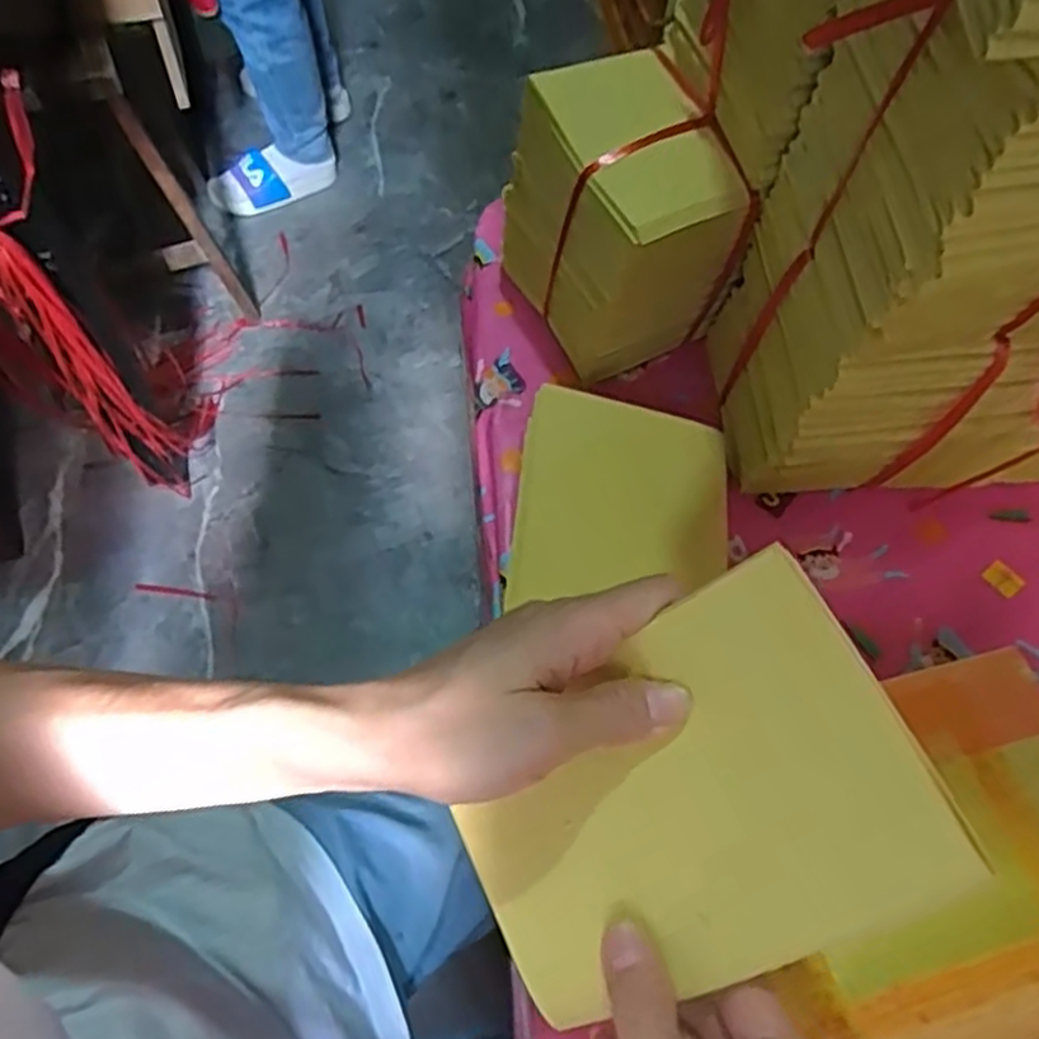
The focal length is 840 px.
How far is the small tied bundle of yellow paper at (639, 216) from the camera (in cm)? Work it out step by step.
Opposite edges: (626, 53), (624, 370)
Physical size ≈ 19.4 cm
Apparent size = sqrt((626 - 624)^2 + (370 - 53)^2) = 317 px
Distance = focal length * physical size / apparent size = 840 * 19.4 / 317 = 51.4 cm
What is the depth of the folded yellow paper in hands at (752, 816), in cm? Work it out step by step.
Opposite edges: (501, 932), (896, 708)
Physical size ≈ 15.7 cm
Apparent size = sqrt((896 - 501)^2 + (932 - 708)^2) = 454 px
Distance = focal length * physical size / apparent size = 840 * 15.7 / 454 = 29.0 cm
